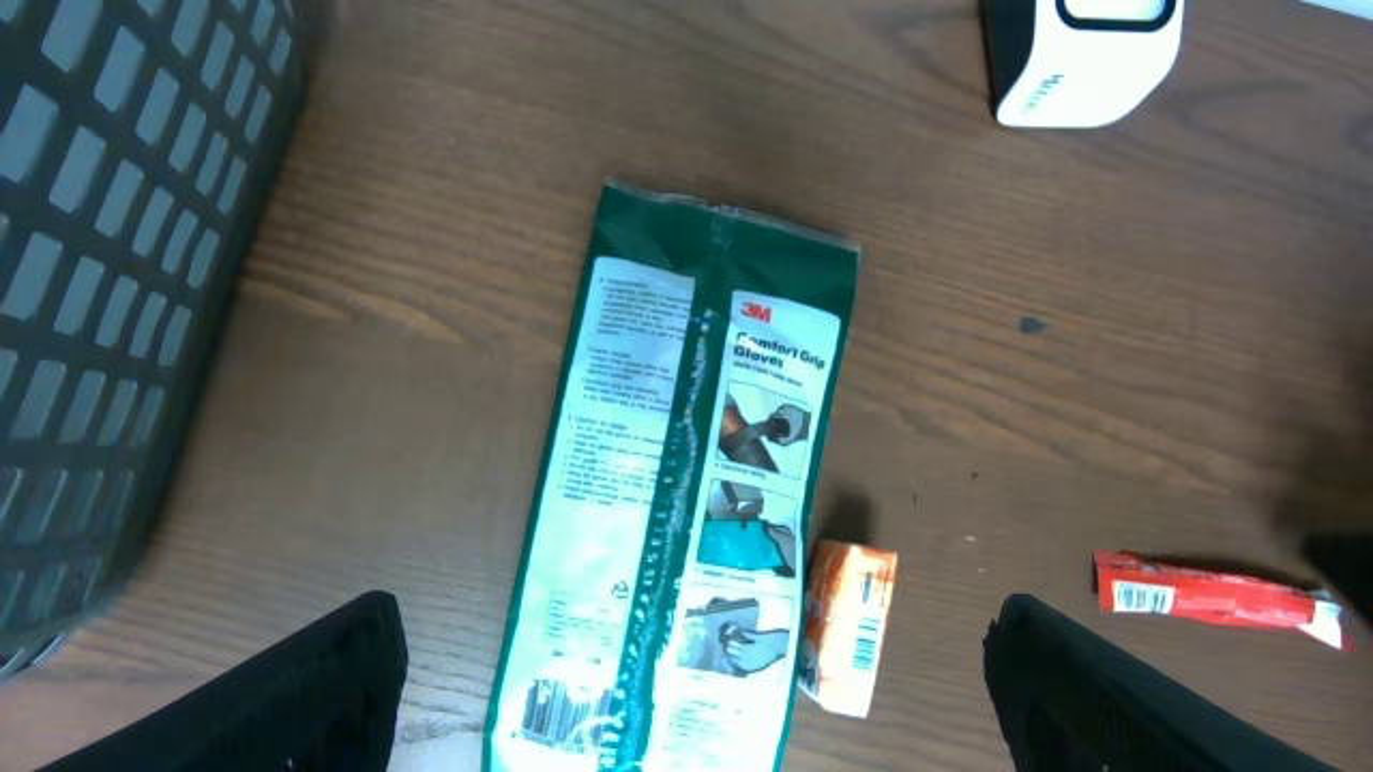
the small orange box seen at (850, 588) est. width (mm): 35
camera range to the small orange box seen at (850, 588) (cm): 32.1
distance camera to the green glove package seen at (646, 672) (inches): 12.2
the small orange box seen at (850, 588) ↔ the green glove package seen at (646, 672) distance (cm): 10.0
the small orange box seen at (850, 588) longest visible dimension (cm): 7.5
